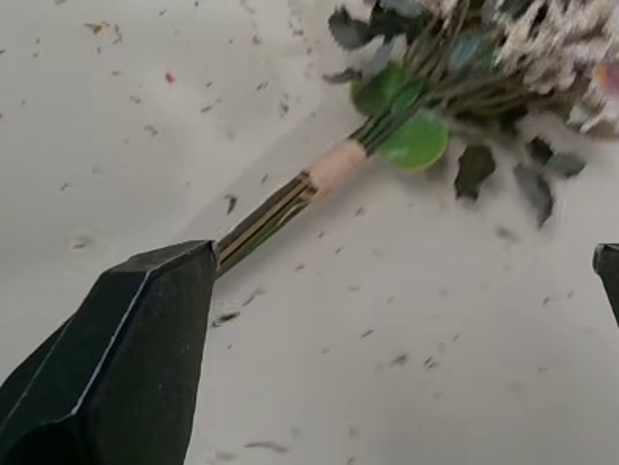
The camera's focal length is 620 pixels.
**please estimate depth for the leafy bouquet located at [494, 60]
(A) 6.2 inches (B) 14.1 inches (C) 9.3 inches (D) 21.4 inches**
(C) 9.3 inches

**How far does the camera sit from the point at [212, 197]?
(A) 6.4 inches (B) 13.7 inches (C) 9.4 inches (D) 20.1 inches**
(C) 9.4 inches

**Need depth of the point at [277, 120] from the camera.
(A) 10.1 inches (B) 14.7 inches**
(A) 10.1 inches

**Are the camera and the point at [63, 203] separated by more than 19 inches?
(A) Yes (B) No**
(B) No

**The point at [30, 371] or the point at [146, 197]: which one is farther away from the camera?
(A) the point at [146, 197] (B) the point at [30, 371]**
(A) the point at [146, 197]

